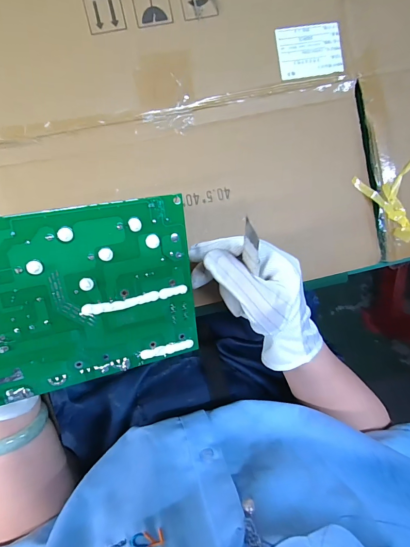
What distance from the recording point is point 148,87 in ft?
1.05

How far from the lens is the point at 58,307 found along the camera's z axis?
0.23m

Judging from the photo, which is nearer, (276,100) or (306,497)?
(306,497)

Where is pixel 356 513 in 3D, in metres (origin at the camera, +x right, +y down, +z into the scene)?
(0.112, 0.178, 0.238)

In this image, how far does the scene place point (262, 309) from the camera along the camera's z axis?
10.43 inches

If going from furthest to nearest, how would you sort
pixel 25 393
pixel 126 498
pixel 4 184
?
pixel 4 184
pixel 126 498
pixel 25 393

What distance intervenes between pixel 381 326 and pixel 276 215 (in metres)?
0.97

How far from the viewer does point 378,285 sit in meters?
1.08

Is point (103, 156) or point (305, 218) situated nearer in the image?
point (103, 156)

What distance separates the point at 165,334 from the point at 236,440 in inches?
5.56

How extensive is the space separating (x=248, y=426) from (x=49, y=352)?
216 millimetres

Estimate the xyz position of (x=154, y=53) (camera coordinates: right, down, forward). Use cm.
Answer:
(-5.1, -22.0, 31.7)

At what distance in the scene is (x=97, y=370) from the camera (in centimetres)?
25.5

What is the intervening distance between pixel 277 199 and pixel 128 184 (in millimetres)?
160

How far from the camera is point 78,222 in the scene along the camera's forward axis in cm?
22.2

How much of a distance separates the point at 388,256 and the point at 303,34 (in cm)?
25.5

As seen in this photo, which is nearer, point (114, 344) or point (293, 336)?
point (114, 344)

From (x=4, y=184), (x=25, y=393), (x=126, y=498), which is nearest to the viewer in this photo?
(x=25, y=393)

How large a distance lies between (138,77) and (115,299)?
0.23 meters

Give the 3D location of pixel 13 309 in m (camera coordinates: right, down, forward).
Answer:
(-0.136, 0.026, 0.219)

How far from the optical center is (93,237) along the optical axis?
0.23 meters

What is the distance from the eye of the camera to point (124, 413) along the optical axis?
390mm

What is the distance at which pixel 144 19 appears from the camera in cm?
31.1
